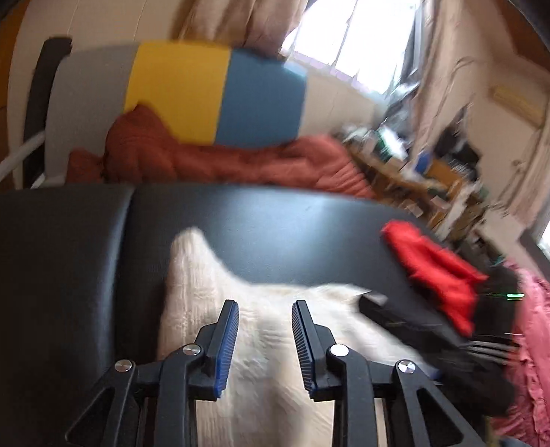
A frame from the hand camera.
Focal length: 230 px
**Question:** Can you tell how far point <97, 87> is from the camera (cm)? Leave out the unit.
**Answer:** 55.6

**Question:** Kindly provide the distance between point <209, 355> and point <294, 192>. (Unit: cm) Leave out the unit.
**Answer:** 44.2

**Question:** For this image, determine the depth of point <294, 192>. (Unit: cm) Leave out the unit.
**Answer:** 49.2

**Question:** Along the viewing direction, how far away is point <256, 93> (cm)? Leave out the unit.
**Answer:** 82.1

**Question:** How far into the scene is point <365, 228>, counting from the camera (cm)? Leave out the unit.
**Answer:** 45.6

**Question:** Based on this photo, what's the distance between point <97, 87> and point <340, 176> (cm)? Leave out the unit.
**Answer:** 94.7

**Question:** How far is point <340, 176> from where the picture was taken (cm)? Leave out the unit.
**Answer:** 65.5

